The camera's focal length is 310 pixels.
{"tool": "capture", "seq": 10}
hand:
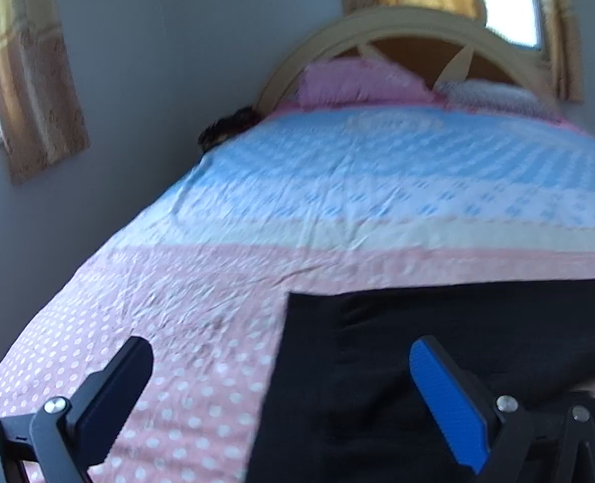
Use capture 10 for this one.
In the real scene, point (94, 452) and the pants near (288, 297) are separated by 24 cm, point to point.
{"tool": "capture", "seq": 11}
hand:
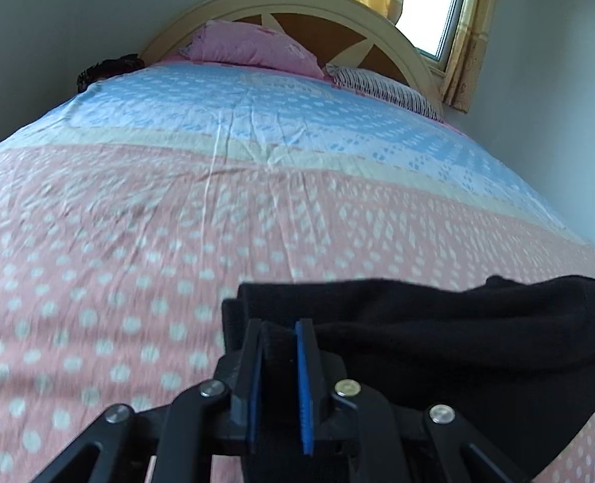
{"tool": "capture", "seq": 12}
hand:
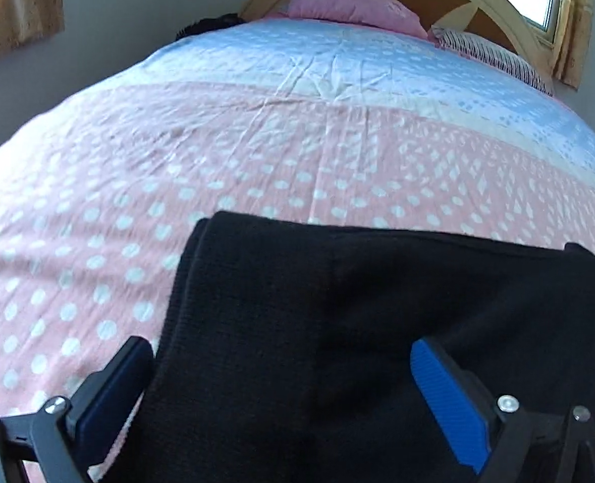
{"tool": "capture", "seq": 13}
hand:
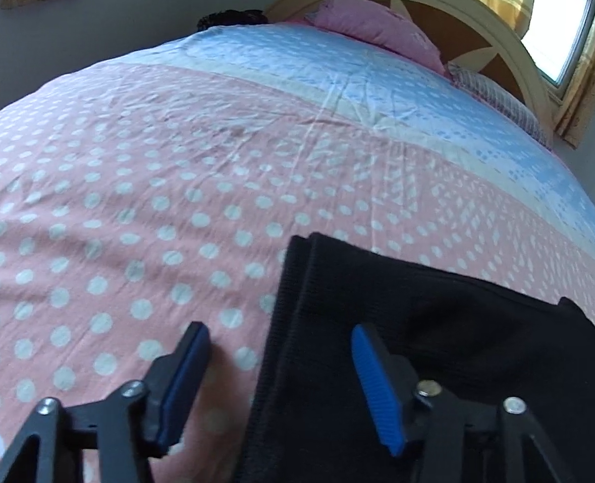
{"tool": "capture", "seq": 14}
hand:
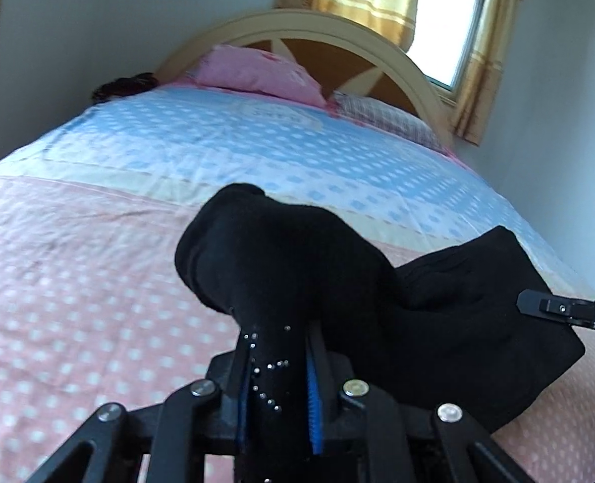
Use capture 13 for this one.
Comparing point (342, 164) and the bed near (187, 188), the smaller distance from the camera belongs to the bed near (187, 188).
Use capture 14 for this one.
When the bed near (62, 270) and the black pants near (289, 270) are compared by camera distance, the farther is the bed.
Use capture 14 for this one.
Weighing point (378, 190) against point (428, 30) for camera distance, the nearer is point (378, 190).
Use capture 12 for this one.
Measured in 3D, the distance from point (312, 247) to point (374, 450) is 8 cm.
